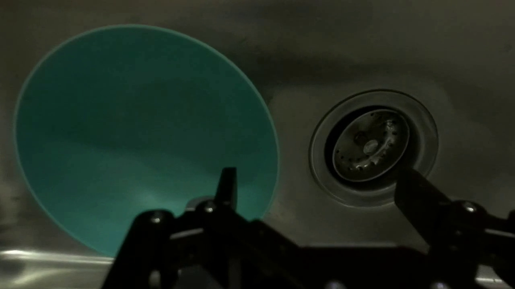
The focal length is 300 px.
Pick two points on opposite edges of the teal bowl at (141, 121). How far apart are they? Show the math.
Physical size ≈ 16.8 cm
Edges: (20, 164), (263, 101)
Size in the image = √((263 - 20)² + (164 - 101)²) = 251 px
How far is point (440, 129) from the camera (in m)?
0.262
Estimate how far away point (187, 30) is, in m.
0.232
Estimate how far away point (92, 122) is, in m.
0.230
